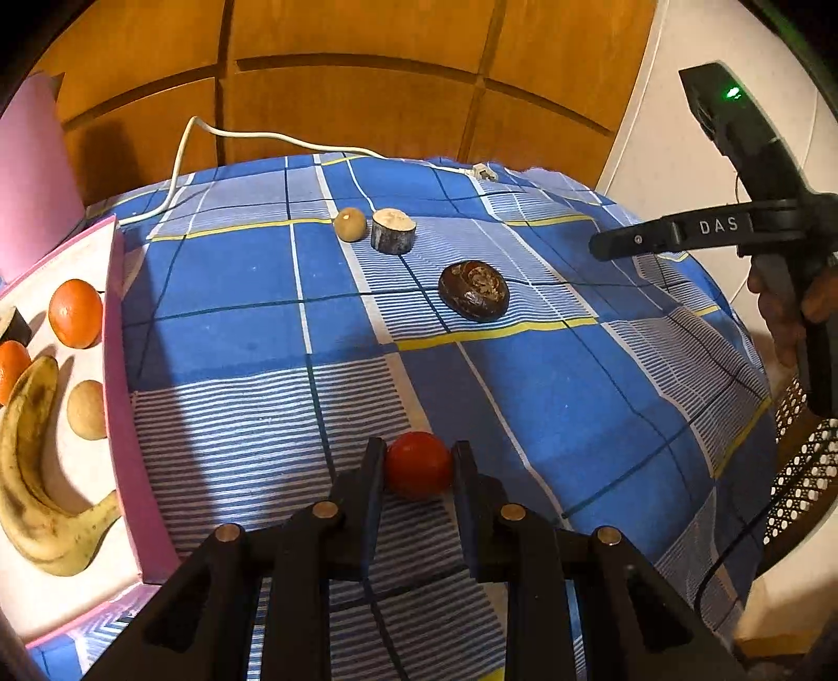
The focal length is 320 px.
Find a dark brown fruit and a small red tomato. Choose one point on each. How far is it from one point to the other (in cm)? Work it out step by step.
Dark brown fruit: at (474, 291), depth ≈ 18.2 cm
Small red tomato: at (419, 465), depth ≈ 10.6 cm
Gap across the image ≈ 8.3 cm
Depth gap = 18.2 − 10.6 = 7.6 cm
Distance = √(gap across the image² + depth gap²) = √(8.3² + 7.6²) = 11.3 cm
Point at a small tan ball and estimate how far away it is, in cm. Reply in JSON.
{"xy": [350, 224], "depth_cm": 22.1}
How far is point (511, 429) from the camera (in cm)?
14.3
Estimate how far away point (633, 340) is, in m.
0.217
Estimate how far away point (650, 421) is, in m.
0.159
